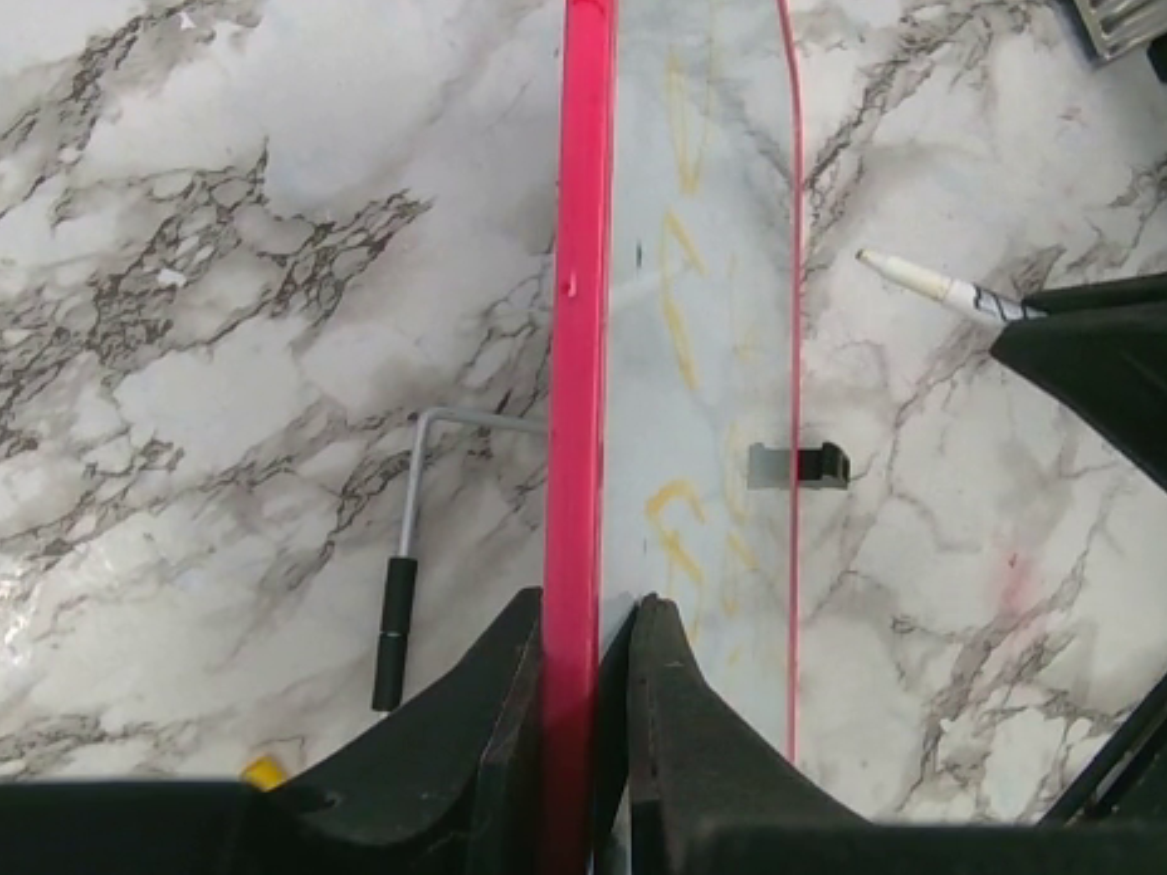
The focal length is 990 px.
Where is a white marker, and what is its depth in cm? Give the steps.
Location: (967, 300)
Opposite edges: (861, 260), (1016, 318)
Apparent span = √((1016 − 861)² + (318 − 260)²) = 165 px
Real span ≈ 5.2 cm
Depth = focal length × real span / apparent span = 990 × 5.2 / 165 = 31.2 cm
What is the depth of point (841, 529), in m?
0.42
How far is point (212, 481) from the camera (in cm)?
32.3
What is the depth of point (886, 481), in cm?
43.1
